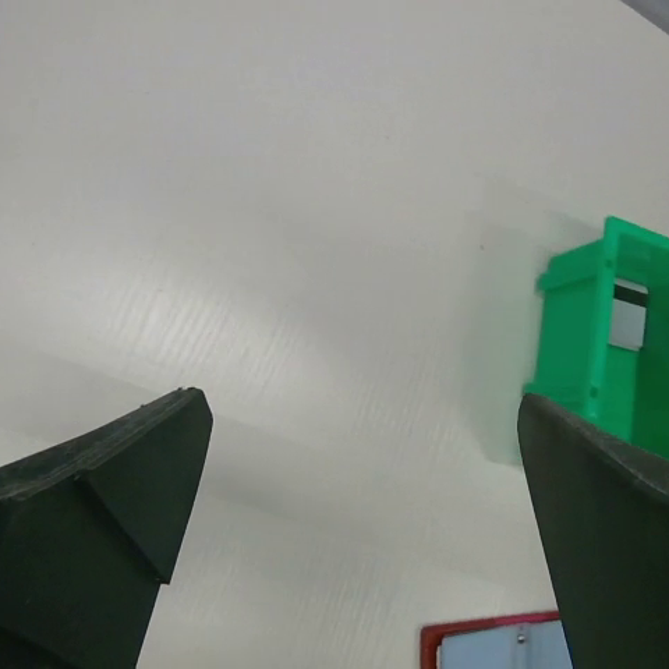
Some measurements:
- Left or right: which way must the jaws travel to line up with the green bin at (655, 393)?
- right
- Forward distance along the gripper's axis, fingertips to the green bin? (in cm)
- 16.6 cm
